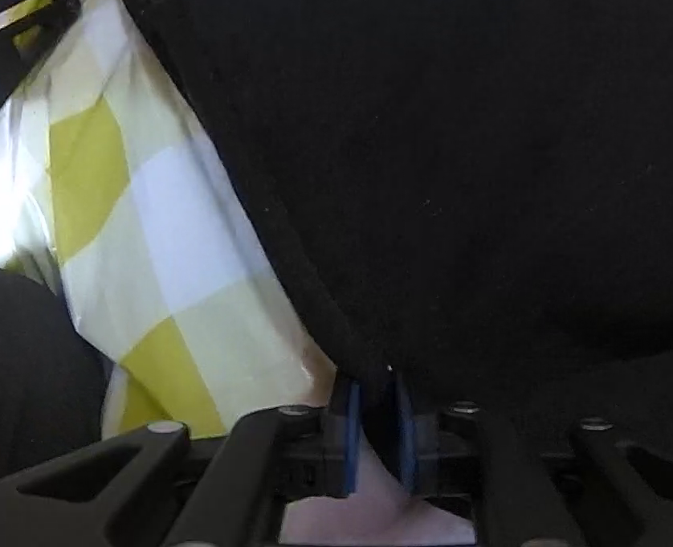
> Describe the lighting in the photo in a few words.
Dim, with a bright glare at the left edge.
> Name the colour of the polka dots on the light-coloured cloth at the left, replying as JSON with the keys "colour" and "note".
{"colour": null, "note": "The cloth has no polka dots; it has a checked pattern in yellow-green, pale green and white."}
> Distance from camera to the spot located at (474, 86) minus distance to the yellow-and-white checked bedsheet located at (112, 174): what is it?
-0.027 m
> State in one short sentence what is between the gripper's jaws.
The edge of a dark piece of fabric is between the gripper's jaws.
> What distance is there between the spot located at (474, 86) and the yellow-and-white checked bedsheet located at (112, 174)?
0.126 m
